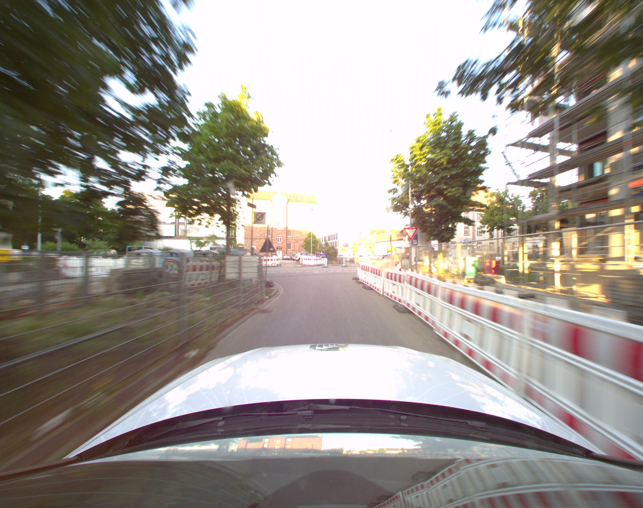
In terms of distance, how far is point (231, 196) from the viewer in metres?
10.2

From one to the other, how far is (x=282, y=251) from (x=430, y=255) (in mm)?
58596

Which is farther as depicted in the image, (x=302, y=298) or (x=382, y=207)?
(x=382, y=207)

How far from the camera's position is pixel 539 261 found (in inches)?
453

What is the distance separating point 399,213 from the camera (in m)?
15.5

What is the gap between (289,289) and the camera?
11.6m

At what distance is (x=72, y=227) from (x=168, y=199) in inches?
165

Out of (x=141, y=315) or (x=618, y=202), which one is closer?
(x=141, y=315)

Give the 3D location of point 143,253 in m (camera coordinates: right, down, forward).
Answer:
(-25.05, 0.16, 33.06)

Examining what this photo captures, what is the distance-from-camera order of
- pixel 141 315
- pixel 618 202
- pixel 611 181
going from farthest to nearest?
pixel 611 181 → pixel 618 202 → pixel 141 315

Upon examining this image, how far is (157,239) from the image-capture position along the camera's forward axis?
516cm

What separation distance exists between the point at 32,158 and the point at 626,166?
14.8m

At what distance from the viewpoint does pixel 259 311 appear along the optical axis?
7.05 m

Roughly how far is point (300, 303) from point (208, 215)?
200 inches

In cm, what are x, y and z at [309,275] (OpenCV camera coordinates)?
(-123, 169, 1800)

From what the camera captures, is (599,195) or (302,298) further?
(599,195)

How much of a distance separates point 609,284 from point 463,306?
4.16 metres

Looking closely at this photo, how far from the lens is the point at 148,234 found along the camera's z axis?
4.80m

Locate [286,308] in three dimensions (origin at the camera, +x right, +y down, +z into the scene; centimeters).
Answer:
(-120, 169, 733)

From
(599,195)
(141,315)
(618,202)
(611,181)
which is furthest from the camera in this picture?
(599,195)

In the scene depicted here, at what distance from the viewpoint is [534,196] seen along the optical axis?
1311 centimetres

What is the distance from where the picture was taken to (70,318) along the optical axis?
216 inches

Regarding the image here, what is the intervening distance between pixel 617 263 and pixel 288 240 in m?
67.1
